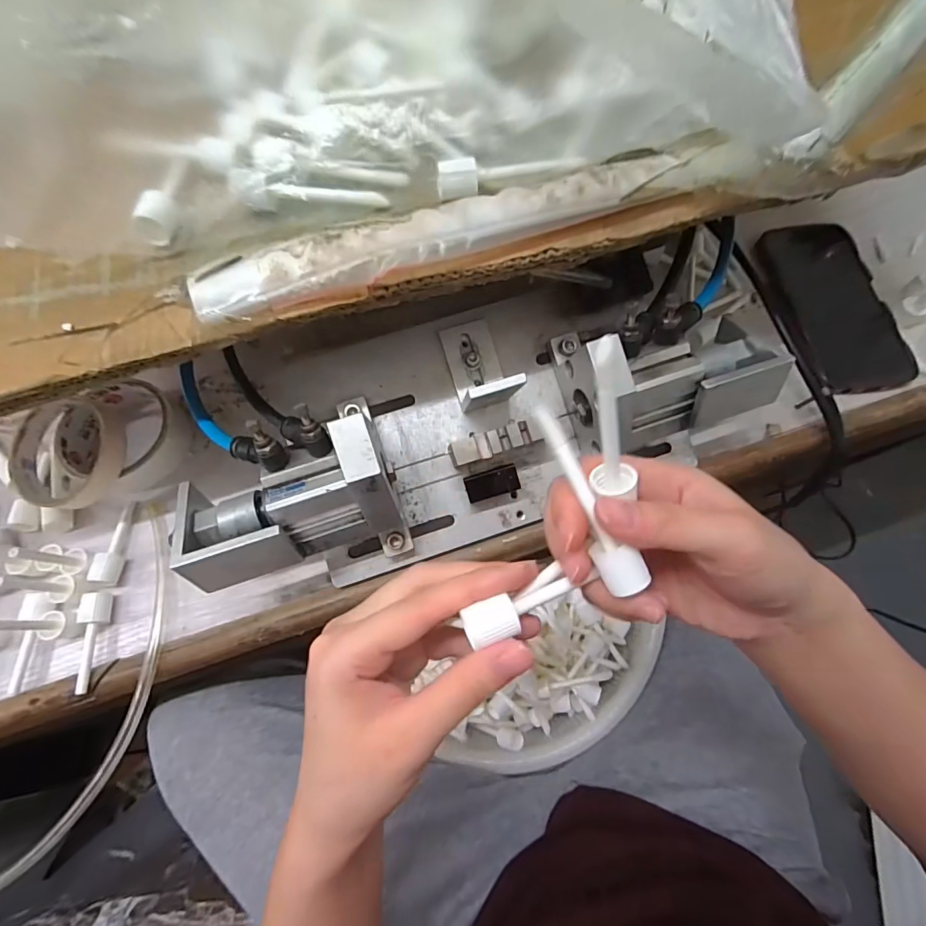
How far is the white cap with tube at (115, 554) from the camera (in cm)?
33.5
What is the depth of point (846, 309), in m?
0.385
